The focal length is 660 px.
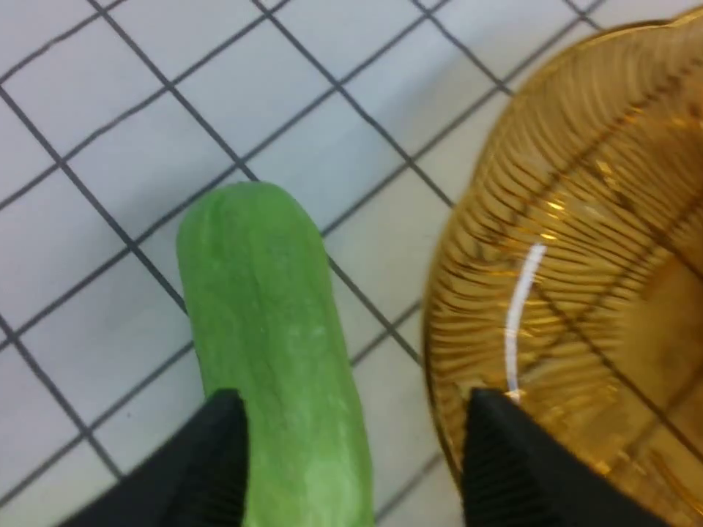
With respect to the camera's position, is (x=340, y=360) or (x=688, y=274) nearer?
(x=340, y=360)

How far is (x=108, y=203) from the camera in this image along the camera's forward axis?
227mm

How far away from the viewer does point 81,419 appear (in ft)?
0.675

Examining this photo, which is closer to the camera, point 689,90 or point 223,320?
point 223,320

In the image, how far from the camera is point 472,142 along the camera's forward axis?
0.798 feet

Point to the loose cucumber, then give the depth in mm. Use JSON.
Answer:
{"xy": [266, 307], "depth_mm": 177}

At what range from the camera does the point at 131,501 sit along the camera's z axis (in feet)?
0.254

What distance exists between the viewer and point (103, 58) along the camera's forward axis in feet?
0.797

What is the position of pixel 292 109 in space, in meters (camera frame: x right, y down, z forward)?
(-0.022, -0.056, 0.242)

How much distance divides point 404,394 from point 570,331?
0.061 metres

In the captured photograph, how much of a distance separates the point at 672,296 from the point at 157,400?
17.7 cm

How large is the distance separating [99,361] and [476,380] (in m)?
0.120

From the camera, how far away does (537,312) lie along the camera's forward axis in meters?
0.223

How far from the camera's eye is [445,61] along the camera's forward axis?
0.828 feet

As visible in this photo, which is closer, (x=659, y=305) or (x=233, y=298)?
(x=233, y=298)

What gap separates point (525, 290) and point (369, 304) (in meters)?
0.053

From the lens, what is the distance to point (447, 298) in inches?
7.86

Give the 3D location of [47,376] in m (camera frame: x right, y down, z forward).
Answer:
(-0.096, 0.036, 0.209)
